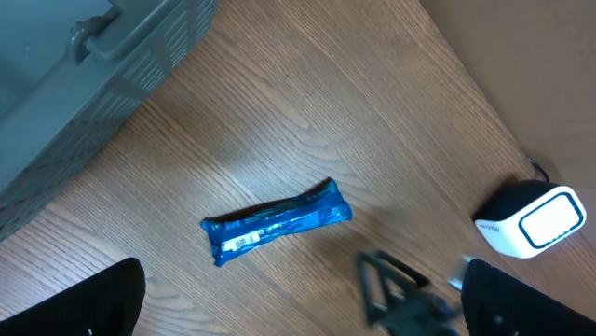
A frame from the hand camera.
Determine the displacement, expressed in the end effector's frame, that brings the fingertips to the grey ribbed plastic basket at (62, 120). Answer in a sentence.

It's 5 inches to the left, 1 inch up and 3 inches forward.

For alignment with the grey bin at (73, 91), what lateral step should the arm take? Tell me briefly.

Estimate: 5 inches to the left.

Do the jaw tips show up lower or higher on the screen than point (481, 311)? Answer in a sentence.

The jaw tips are higher in the 2D image.

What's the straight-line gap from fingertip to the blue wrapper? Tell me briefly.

Something like 12 inches.

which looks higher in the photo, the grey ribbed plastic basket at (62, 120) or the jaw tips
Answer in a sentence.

In the photo, the grey ribbed plastic basket at (62, 120) appears higher than the jaw tips.

